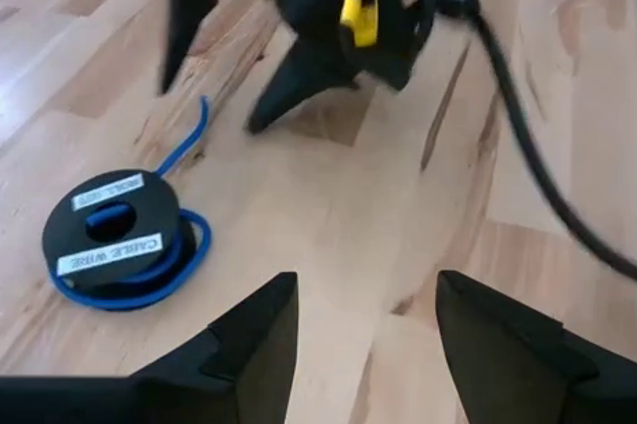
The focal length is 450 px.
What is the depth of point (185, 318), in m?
0.228
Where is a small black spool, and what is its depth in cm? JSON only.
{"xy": [126, 199], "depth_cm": 23.0}
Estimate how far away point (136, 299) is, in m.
0.227
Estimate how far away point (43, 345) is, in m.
0.222
